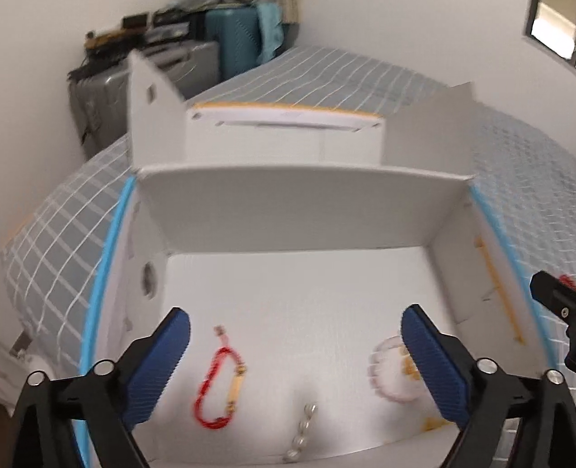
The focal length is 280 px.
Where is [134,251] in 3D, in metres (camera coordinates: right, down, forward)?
(-0.125, 0.014, 0.201)

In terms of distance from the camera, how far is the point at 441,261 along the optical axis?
30.6 centimetres

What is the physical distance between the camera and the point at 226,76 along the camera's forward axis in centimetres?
84.1

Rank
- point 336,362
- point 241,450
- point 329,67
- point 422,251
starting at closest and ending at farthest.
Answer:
point 241,450, point 336,362, point 422,251, point 329,67

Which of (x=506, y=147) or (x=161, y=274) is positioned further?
(x=506, y=147)

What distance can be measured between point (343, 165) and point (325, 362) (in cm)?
18.1

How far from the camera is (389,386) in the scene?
0.743ft

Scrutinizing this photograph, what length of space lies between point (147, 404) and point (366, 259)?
11.30 inches

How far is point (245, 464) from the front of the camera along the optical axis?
176 millimetres

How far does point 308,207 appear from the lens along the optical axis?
0.860 ft

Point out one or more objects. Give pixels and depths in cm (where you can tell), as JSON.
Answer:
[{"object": "red cord bracelet", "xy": [217, 385]}, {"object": "pearl string", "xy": [302, 428]}, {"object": "white open box", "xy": [306, 207], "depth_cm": 26.2}, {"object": "pale pink bead bracelet", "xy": [387, 372]}]

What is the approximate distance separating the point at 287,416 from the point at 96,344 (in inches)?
6.62

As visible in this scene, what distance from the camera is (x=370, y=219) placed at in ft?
0.93

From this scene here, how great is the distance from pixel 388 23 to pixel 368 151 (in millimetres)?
883

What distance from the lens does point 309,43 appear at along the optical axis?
107.3 cm

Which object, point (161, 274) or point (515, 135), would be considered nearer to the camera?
point (161, 274)

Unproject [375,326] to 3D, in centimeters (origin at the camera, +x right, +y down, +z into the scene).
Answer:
(9.1, 9.6, 26.7)

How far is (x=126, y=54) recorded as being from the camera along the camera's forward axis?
56.0 centimetres
